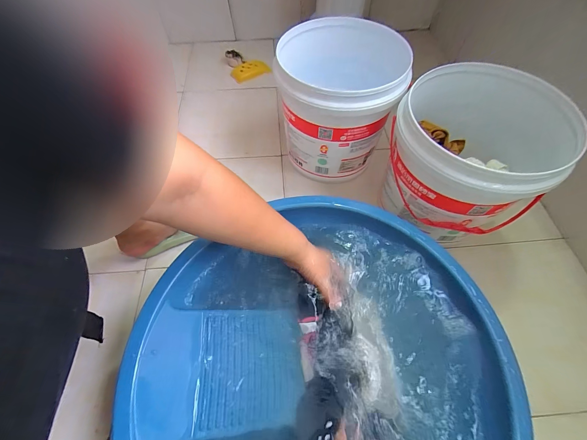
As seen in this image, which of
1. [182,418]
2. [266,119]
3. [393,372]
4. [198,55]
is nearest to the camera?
[182,418]

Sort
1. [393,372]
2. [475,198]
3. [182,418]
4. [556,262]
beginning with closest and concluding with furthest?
[182,418] < [393,372] < [475,198] < [556,262]

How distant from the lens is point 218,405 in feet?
1.16

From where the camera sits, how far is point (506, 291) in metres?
0.55

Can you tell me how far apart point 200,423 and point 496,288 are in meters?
0.59

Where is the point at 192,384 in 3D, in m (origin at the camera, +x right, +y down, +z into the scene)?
(-0.133, 0.217, 0.359)

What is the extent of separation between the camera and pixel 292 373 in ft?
1.23

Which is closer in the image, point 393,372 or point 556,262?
point 393,372

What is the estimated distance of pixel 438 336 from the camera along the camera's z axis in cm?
39.0

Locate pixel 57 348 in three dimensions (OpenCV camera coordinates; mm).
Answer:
(-148, 80, 170)

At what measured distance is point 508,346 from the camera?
356mm

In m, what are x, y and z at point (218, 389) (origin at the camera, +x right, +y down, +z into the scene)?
(-0.101, 0.226, 0.362)

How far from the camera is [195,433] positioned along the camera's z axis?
0.33 m

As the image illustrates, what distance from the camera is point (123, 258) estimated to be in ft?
1.92

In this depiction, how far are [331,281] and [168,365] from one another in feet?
0.84

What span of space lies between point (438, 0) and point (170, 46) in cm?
106.0

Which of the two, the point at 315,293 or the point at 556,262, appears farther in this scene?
the point at 556,262

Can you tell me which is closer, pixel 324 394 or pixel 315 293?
pixel 324 394

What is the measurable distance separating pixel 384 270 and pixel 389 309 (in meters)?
0.06

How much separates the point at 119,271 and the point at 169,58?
0.94 m

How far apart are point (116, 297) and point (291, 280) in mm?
382

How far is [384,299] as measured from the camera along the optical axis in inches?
16.44

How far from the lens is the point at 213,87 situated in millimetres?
956
